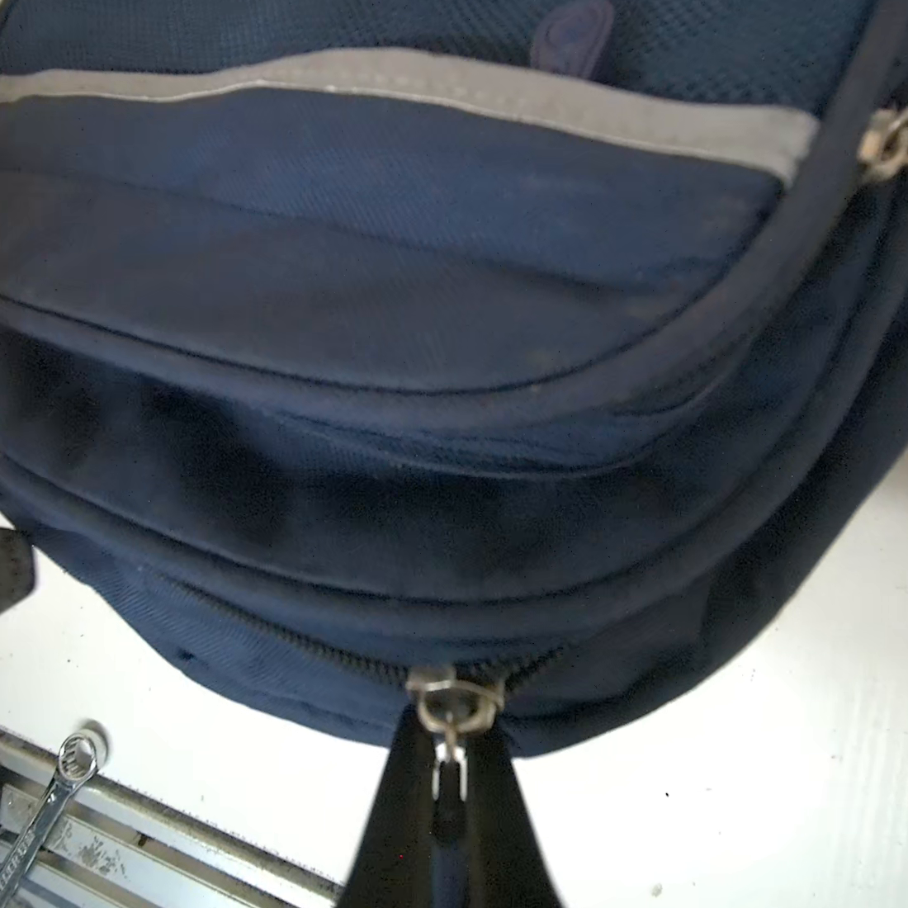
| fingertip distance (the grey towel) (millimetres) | No grey towel in view. |
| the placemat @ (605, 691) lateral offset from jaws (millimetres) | Not in frame. |
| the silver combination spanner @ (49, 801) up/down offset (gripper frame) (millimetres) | down by 212 |
